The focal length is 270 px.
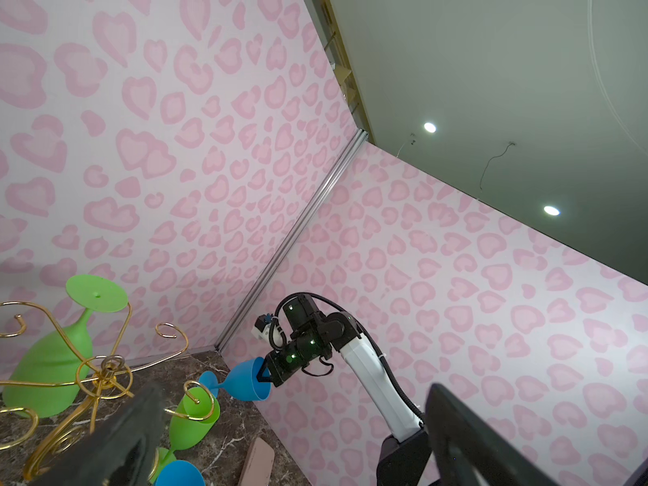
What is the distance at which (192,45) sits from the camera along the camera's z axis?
0.457m

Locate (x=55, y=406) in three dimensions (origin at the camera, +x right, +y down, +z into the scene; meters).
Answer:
(-0.363, 0.208, 0.327)

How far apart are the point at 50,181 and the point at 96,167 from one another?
67 mm

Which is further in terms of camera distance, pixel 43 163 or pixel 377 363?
pixel 377 363

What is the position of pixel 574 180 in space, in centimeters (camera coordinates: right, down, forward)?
(190.6, -44.9, 233.6)

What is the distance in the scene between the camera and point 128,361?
689 millimetres

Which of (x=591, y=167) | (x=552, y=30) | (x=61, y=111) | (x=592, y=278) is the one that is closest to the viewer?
(x=61, y=111)

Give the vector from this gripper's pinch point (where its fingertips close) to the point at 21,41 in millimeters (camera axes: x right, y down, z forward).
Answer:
(-366, -287, 200)

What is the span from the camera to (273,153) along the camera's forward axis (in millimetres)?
750

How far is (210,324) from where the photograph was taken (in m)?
0.945

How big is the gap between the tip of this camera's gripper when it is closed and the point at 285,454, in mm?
921

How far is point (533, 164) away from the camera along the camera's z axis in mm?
2416

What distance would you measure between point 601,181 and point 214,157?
9.002 feet

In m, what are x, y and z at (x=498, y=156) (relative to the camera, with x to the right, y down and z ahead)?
(1.495, -0.706, 2.565)

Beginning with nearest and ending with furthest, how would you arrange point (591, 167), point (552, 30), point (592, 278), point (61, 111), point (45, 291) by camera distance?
point (61, 111), point (45, 291), point (592, 278), point (552, 30), point (591, 167)

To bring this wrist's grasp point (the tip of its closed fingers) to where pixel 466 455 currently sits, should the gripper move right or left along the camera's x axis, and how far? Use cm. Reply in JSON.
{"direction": "right", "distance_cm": 5.0}

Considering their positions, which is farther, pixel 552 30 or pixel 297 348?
pixel 552 30

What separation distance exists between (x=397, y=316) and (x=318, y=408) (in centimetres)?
38.9

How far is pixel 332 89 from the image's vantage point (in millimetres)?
804

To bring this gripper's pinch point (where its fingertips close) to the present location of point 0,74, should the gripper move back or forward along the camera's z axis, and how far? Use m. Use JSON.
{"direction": "forward", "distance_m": 0.198}

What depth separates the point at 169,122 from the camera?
490 mm

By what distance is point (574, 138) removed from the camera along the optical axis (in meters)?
1.995

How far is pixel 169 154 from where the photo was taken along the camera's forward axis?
519 millimetres

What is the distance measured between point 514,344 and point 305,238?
686mm

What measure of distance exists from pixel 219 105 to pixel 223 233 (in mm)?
329

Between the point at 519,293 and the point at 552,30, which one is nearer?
the point at 519,293

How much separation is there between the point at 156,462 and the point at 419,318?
75.5cm
